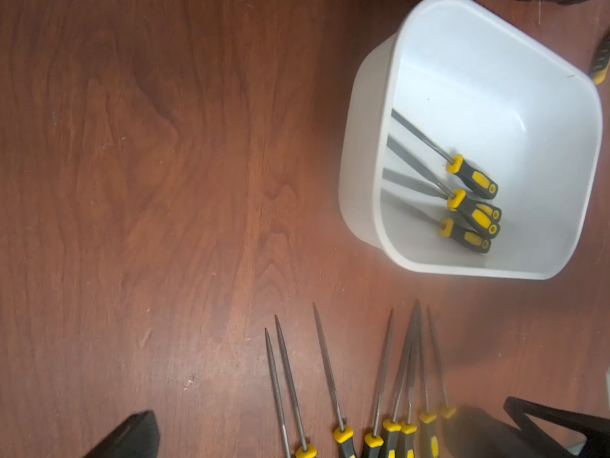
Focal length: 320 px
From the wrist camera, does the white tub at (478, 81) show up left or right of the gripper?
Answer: Right.
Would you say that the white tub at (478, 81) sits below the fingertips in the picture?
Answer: No.
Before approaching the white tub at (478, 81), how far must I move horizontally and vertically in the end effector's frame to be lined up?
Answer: 152 millimetres to the right, 74 millimetres up.
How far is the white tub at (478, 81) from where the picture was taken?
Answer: Approximately 290 millimetres.
